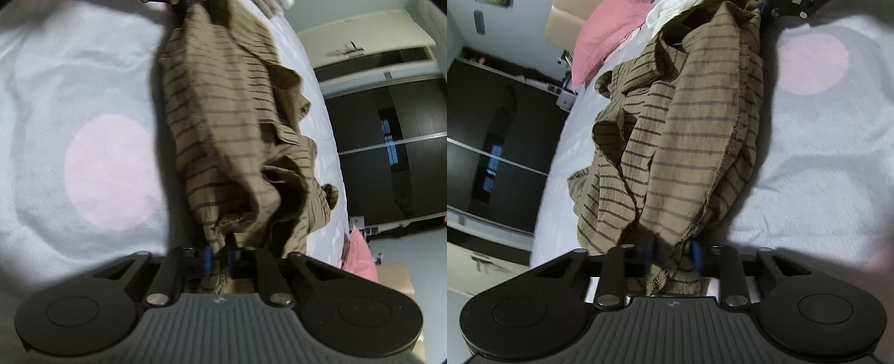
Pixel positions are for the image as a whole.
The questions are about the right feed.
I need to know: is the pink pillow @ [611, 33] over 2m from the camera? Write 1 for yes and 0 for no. 0
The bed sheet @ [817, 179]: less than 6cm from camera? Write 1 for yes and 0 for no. 0
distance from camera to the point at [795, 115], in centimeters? That's 11.9cm.
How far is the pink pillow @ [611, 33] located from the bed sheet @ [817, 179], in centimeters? It's about 90.7cm.
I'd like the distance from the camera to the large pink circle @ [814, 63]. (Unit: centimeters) The camera is 11.2cm from the large pink circle @ [814, 63].
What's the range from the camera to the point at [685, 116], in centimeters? Roughly 12.5cm from the viewpoint.
